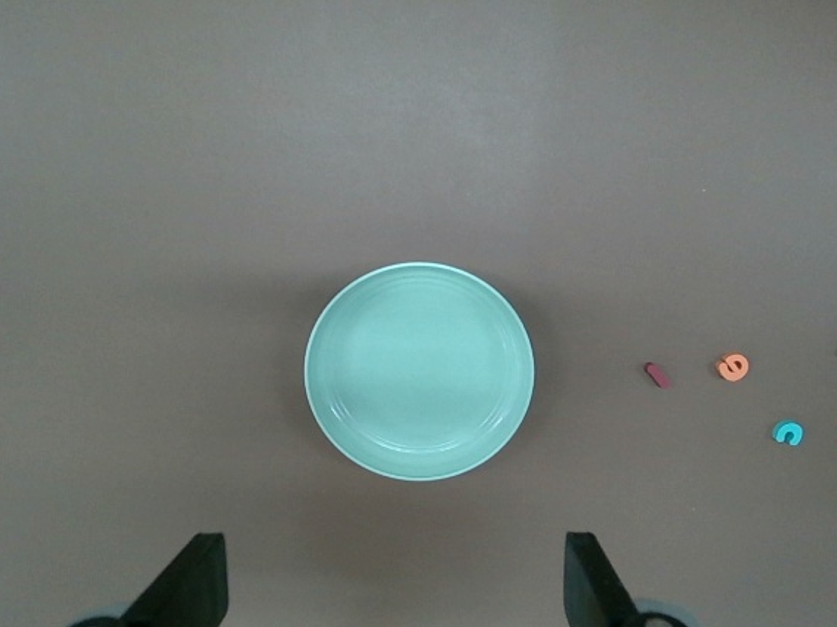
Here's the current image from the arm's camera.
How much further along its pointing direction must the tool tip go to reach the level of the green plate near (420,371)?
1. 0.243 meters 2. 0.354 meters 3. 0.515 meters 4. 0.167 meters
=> 2
